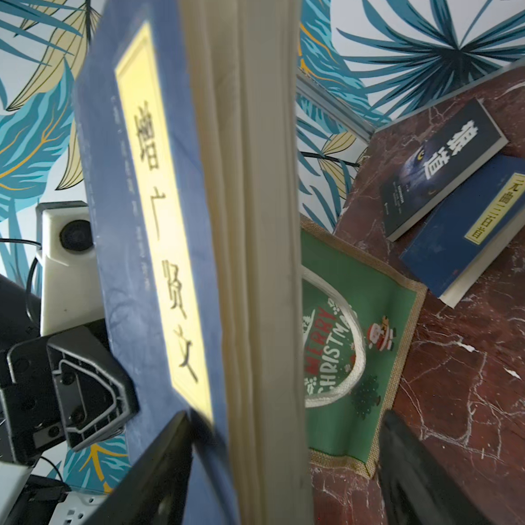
fingertip-to-blue book at [475, 221] distance: 40 cm
